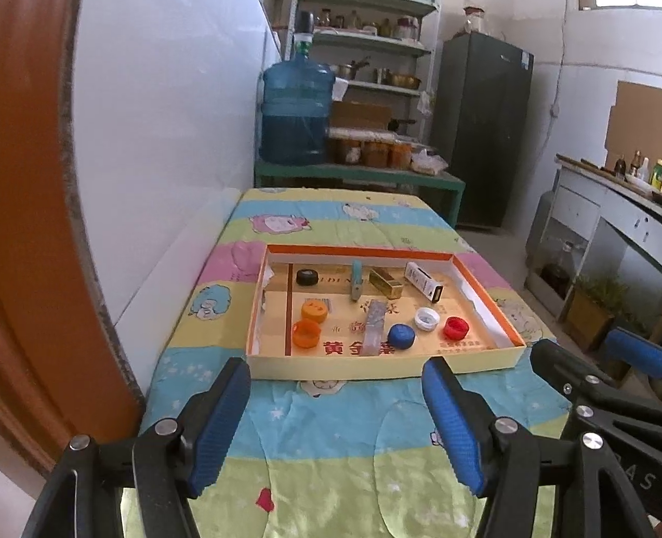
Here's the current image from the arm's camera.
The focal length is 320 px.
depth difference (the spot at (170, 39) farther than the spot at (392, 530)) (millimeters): 76
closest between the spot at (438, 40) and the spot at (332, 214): spot at (332, 214)
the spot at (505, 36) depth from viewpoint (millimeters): 1934
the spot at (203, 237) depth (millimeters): 478
